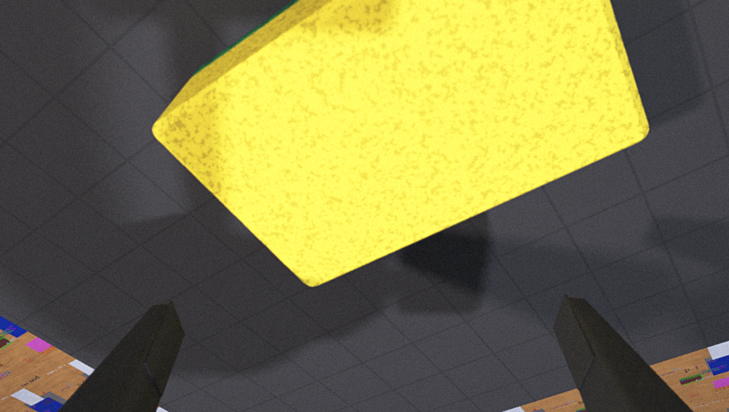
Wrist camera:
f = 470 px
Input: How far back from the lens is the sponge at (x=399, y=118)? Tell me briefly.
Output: The depth is 10.4 cm.
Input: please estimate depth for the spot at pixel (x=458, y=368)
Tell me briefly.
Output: The camera is 22.1 cm from the spot at pixel (x=458, y=368).
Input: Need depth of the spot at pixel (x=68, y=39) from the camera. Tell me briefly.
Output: 13.0 cm.
